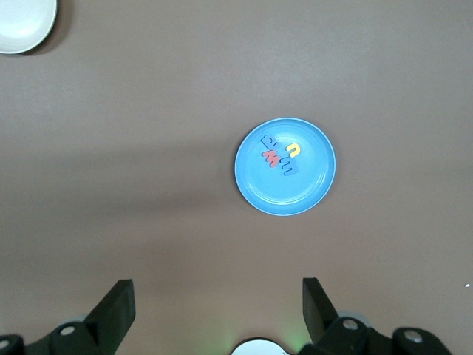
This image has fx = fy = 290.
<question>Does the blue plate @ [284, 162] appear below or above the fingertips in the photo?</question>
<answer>above</answer>
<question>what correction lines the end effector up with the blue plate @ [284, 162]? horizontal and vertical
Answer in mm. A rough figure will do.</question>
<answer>right by 108 mm, up by 45 mm</answer>
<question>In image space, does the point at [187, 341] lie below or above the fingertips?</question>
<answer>below</answer>
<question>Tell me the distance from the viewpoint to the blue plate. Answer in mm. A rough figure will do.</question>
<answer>574 mm</answer>
